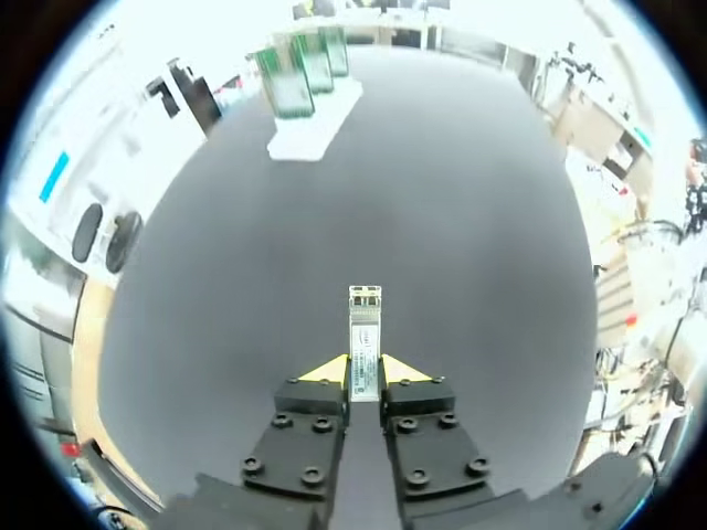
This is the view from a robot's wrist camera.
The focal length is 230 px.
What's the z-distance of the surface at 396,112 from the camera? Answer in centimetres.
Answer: 30.5
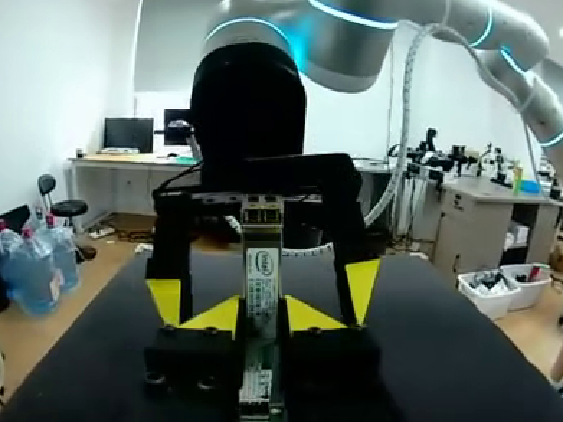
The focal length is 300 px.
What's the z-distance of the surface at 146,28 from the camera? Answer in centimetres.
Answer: 259.6
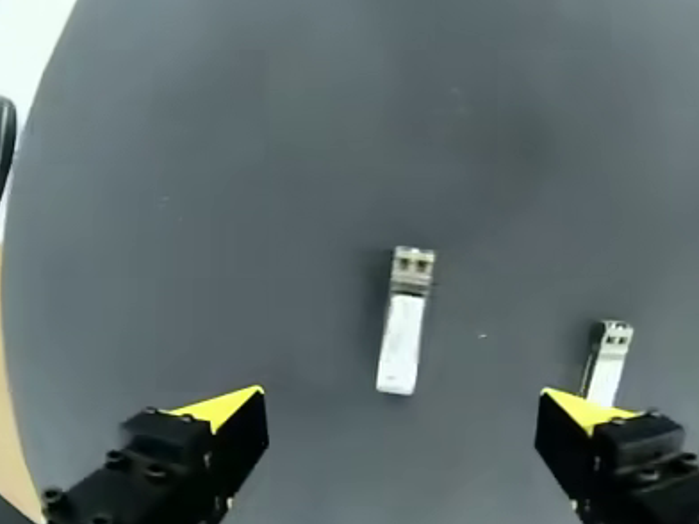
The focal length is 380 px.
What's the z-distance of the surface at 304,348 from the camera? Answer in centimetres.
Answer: 15.0
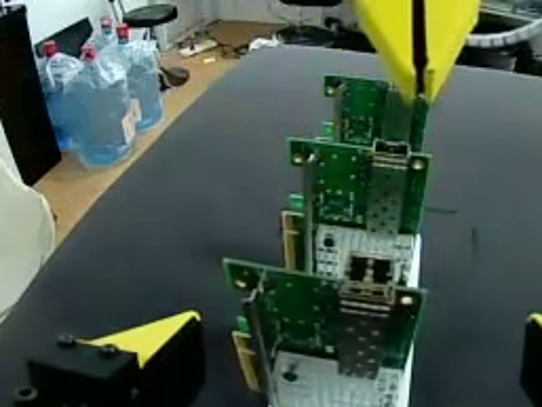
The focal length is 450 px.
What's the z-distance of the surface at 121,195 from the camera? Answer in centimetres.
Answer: 42.1
